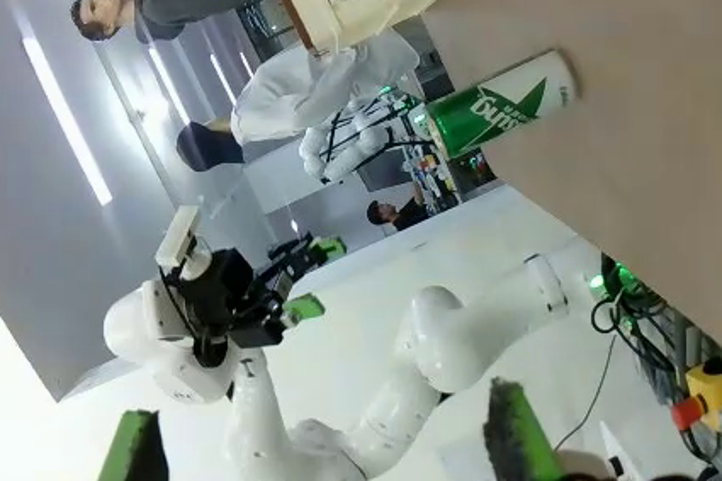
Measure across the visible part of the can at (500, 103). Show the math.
Actual size ~ 4.6 cm
Opposite edges: (490, 80), (512, 128)
Size in the image = sqrt((512 - 490)**2 + (128 - 80)**2) = 53 px
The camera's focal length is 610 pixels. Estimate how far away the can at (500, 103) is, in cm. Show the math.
Distance from the camera = focal length * actual size / size in the image = 610 * 4.6 / 53 = 52.9 cm
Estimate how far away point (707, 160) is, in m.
0.324
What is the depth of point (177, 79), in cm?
549.1
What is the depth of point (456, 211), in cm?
206.9
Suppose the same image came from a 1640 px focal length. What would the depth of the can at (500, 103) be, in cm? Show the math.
Distance from the camera = focal length * actual size / size in the image = 1640 * 4.6 / 53 = 142.3 cm
